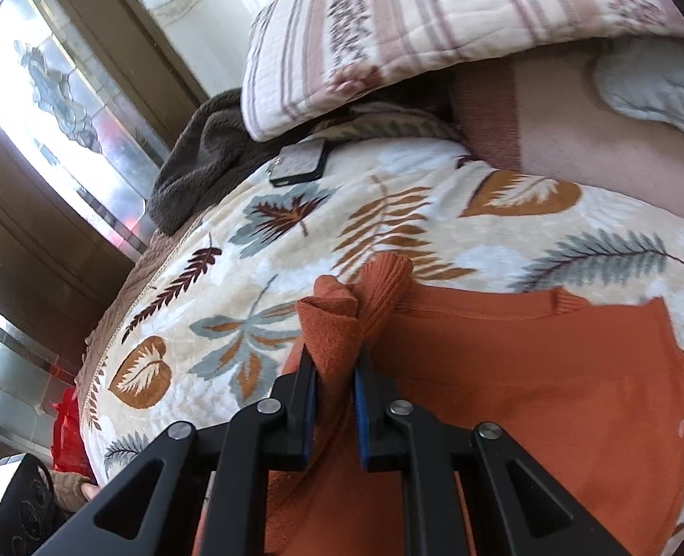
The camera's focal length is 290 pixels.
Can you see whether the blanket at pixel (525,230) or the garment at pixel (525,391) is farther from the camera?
the blanket
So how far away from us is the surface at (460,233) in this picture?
roughly 28.2 centimetres
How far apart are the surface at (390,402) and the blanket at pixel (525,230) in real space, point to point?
roughly 26.1 centimetres
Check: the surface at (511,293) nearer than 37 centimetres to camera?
yep
